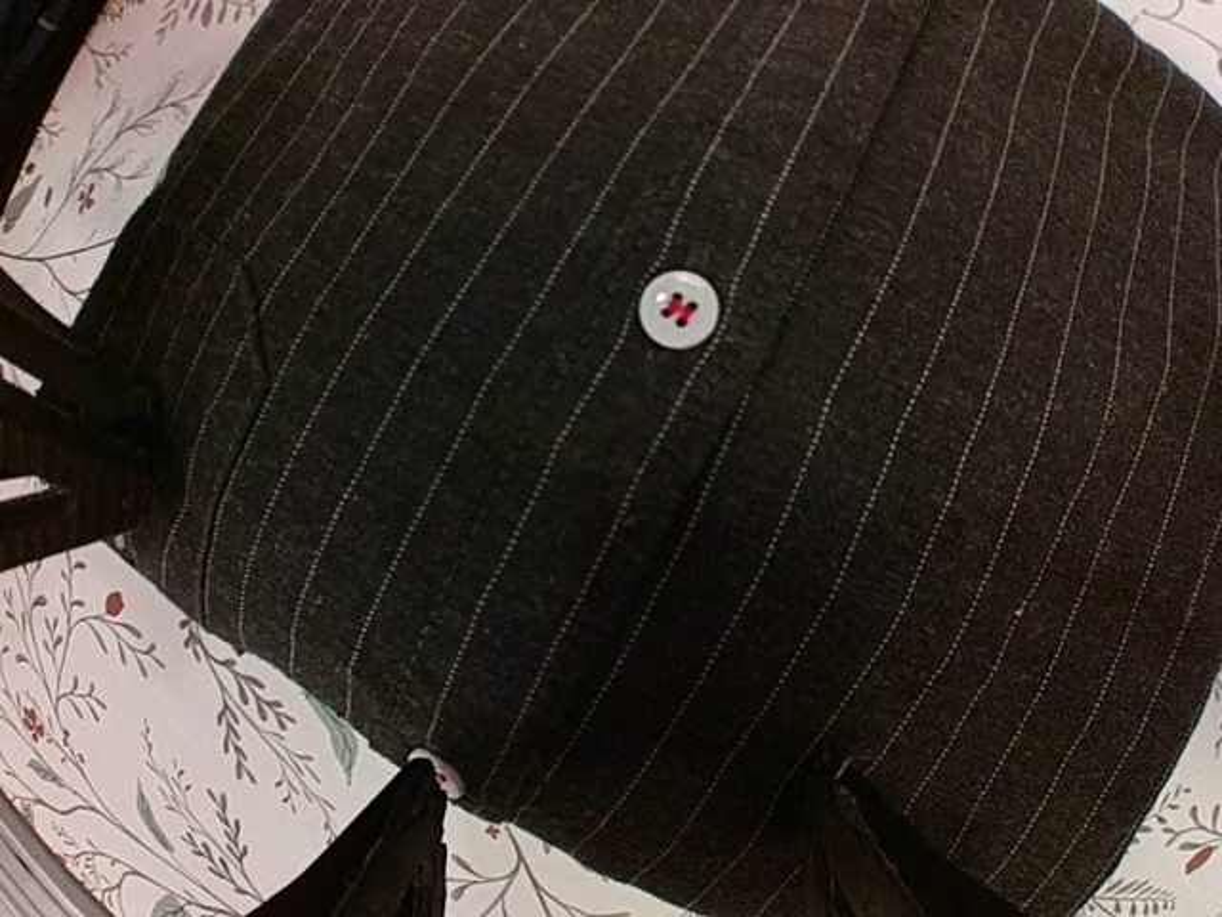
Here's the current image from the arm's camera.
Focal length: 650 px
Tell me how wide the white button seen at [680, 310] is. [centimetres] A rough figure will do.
It measures about 1 cm.

